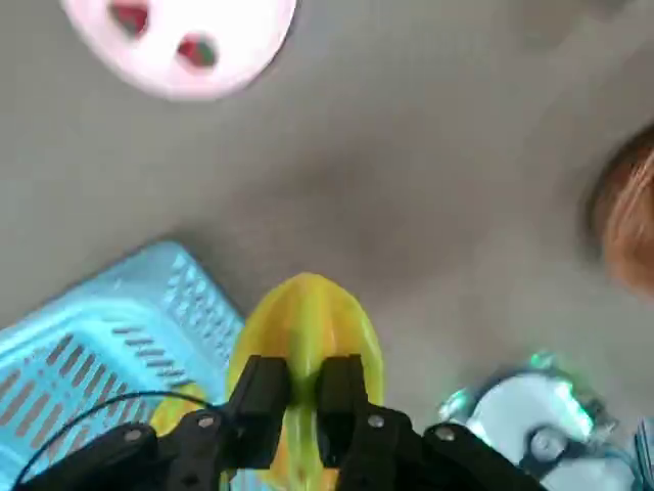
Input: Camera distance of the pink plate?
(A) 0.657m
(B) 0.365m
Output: (B) 0.365m
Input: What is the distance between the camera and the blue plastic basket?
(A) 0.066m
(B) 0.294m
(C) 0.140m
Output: (B) 0.294m
